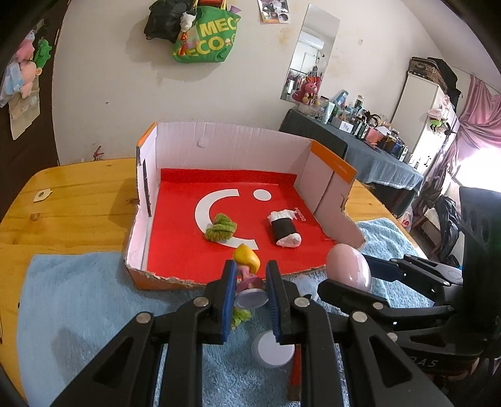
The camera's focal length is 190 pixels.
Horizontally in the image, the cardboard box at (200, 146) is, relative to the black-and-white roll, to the left.
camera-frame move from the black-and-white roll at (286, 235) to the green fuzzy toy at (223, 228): 78 millimeters to the left, 11 millimeters up and 21 millimeters back
